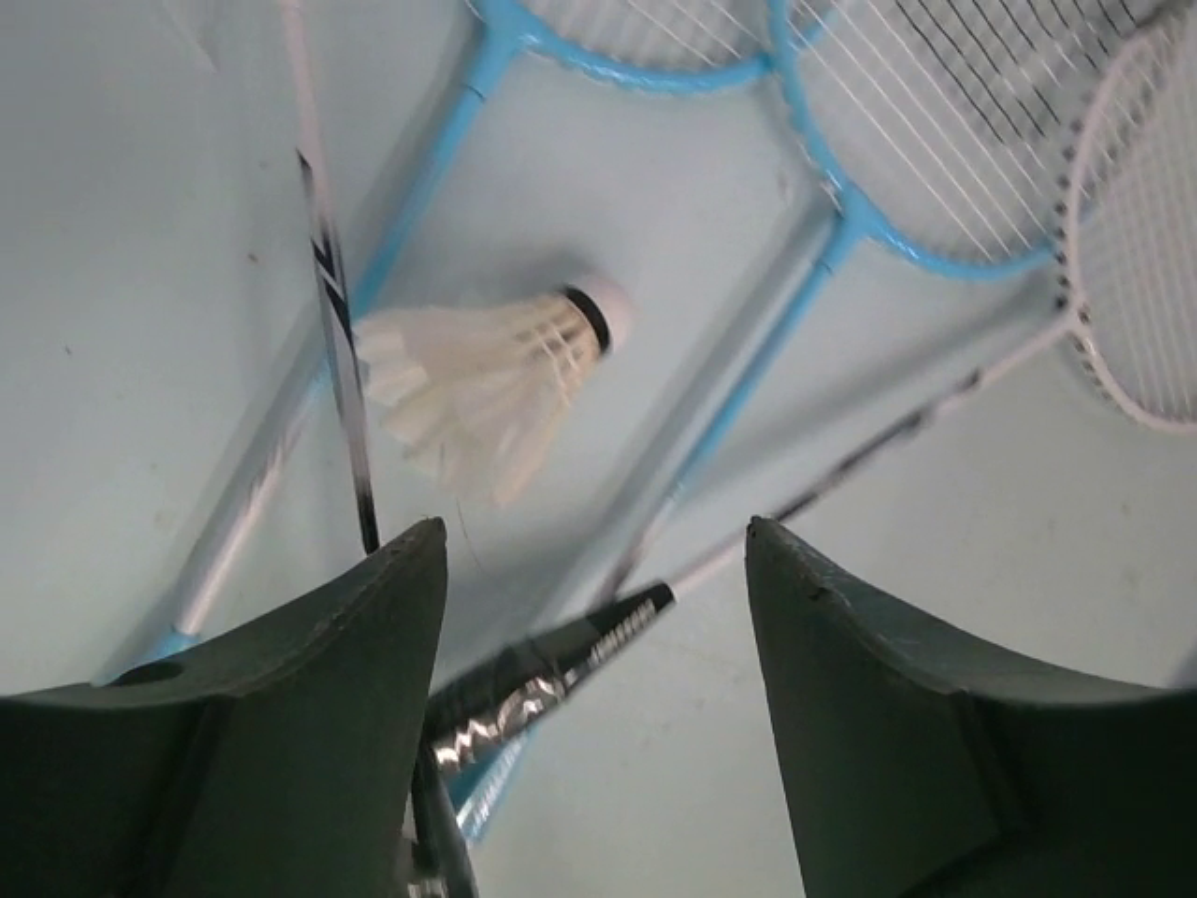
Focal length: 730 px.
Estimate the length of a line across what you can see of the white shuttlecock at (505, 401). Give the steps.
True size ≈ 6.4 cm
Edges: (490, 308), (521, 493)
Size in pixels = √((521 − 490)² + (493 − 308)²) = 188 px
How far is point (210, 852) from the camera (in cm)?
6.6
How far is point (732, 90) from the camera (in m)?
0.255
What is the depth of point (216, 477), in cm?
22.0
